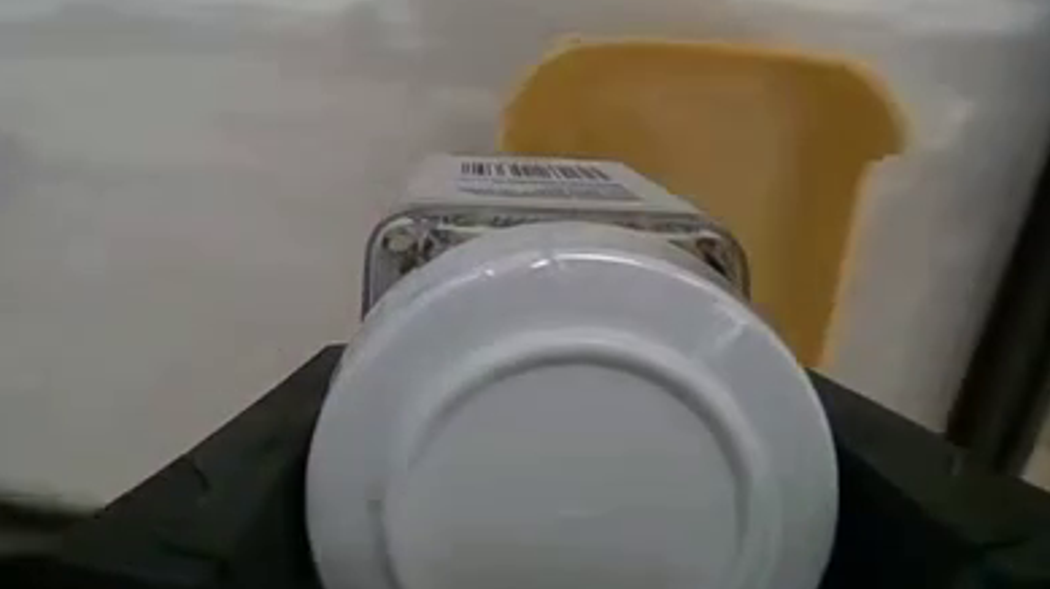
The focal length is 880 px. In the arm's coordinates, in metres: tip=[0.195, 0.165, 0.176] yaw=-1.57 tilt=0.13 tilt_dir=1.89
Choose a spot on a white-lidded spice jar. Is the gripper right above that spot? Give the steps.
White-lidded spice jar: at (573, 457)
Going straight down, the gripper lands at: (553, 378)
Offset right in the picture ≈ 0.003 m
Offset up in the picture ≈ 0.015 m (as if seen from straight overhead; perspective puts the point's pixel below the landing spot)
Picture right, in the arm's axes = (cos(yaw), sin(yaw)) = (cos(-1.57), sin(-1.57)) = (0.001, -1.000)
Picture up, in the arm's axes = (-sin(yaw), cos(yaw)) = (1.000, 0.001)
Move = offset right · picture right + offset up · picture up = 0.003 · (0.001, -1.000) + 0.015 · (1.000, 0.001) = (0.015, -0.003) m
New position = tip + move = (0.195, 0.165) + (0.015, -0.003) = (0.210, 0.162) m
Length of the move = √(0.015² + (-0.003)²) = 0.015 m
Lined up (within 0.02 m)? 0.015 < 0.02, so yes
